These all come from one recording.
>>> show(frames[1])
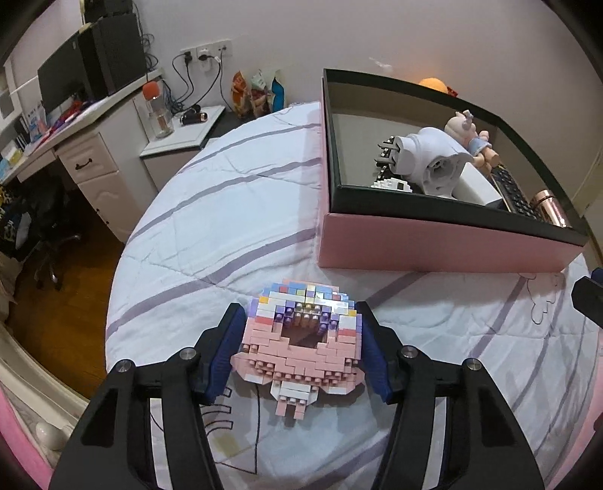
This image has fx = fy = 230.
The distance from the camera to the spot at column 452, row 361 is 98 millimetres.
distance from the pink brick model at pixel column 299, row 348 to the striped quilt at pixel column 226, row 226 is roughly 96 millimetres
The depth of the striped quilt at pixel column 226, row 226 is 150 millimetres.
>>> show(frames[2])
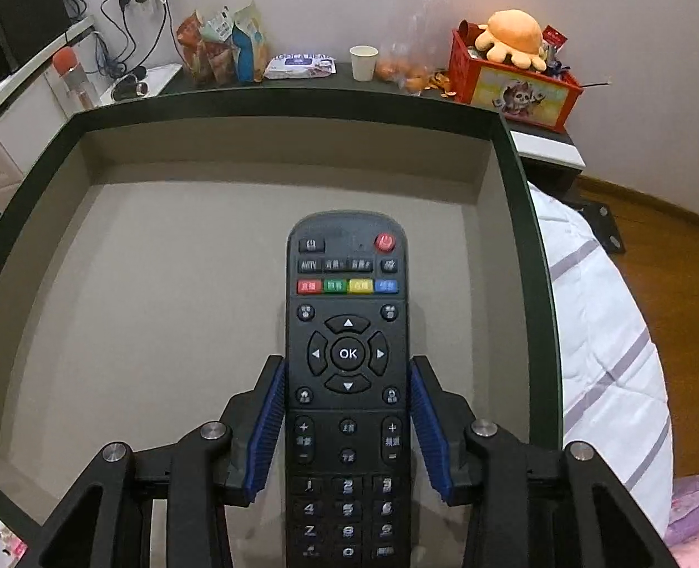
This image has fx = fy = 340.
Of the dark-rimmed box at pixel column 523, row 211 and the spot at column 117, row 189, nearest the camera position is the dark-rimmed box at pixel column 523, row 211.
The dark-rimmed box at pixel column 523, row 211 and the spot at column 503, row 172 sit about 32 millimetres from each other.
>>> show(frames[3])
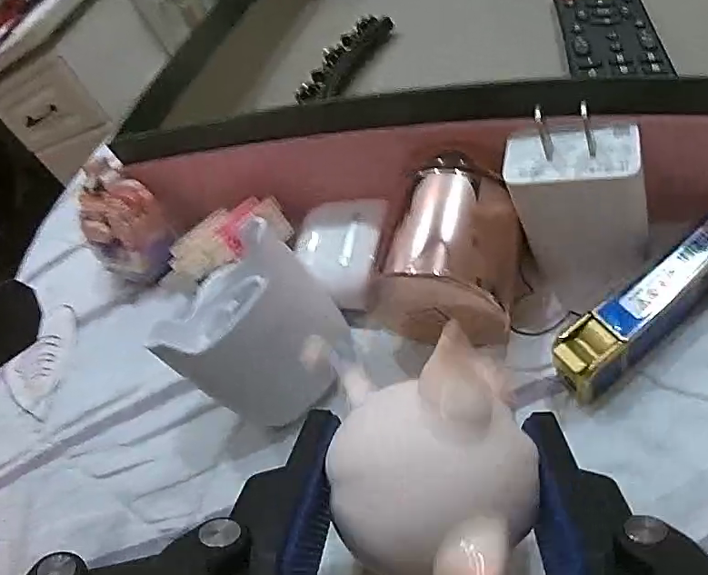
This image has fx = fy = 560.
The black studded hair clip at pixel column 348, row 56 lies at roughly 279 millimetres from the camera.
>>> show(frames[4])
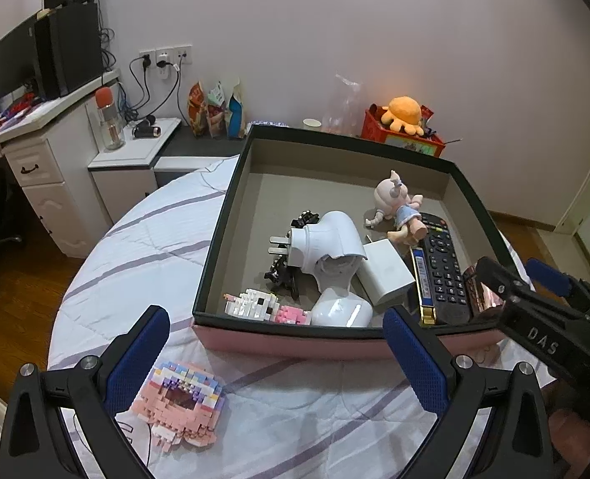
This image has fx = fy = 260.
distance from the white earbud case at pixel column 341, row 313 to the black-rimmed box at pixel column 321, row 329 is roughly 46 millimetres
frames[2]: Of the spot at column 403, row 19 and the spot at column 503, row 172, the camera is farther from the spot at column 403, row 19.
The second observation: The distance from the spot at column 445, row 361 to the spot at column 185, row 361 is 120 millimetres.
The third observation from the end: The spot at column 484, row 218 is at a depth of 171 millimetres.
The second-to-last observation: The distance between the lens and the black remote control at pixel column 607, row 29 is 212 millimetres.
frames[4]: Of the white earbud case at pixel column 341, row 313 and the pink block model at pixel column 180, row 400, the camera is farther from the white earbud case.
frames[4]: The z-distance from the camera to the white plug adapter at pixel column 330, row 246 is 180 millimetres.
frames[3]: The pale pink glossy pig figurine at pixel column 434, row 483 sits 84 millimetres from the camera.
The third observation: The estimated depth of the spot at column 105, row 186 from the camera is 237 millimetres.
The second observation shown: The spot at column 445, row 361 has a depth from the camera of 148 millimetres.
